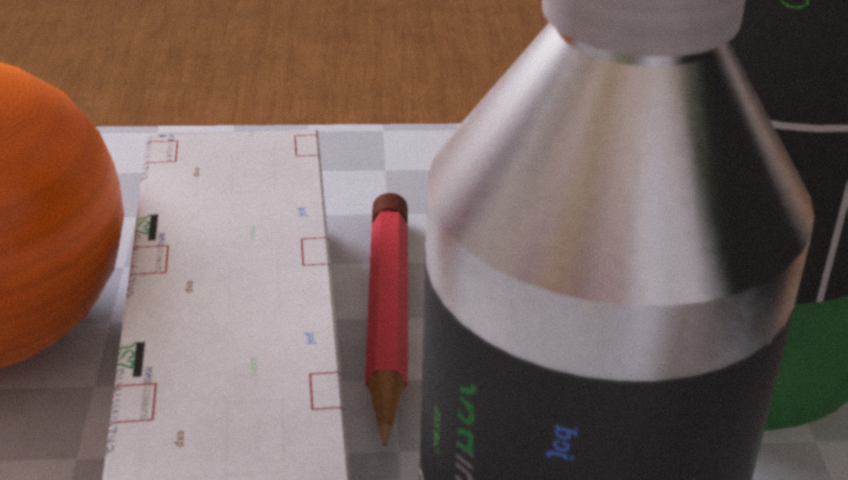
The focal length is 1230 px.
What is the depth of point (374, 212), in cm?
36.7
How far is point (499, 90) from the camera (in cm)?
19.7
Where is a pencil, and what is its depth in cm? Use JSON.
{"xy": [387, 310], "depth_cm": 32.6}
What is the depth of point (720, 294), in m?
0.182
